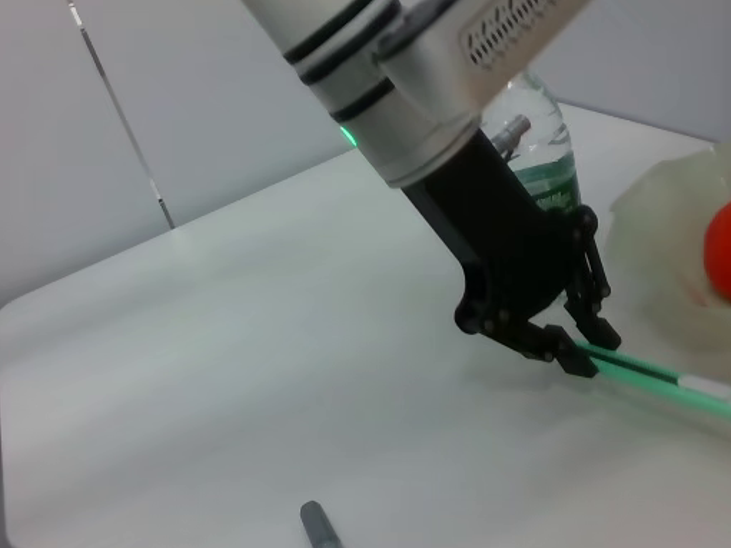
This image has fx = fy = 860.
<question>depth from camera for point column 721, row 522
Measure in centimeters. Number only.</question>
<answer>39.0</answer>
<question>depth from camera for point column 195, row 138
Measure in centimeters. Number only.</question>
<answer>89.3</answer>
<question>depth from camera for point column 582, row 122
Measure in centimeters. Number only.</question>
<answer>82.9</answer>
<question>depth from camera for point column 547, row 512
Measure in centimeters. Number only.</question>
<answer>42.3</answer>
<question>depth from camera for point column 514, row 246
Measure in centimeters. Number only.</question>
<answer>43.0</answer>
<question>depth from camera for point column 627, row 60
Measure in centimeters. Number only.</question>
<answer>76.4</answer>
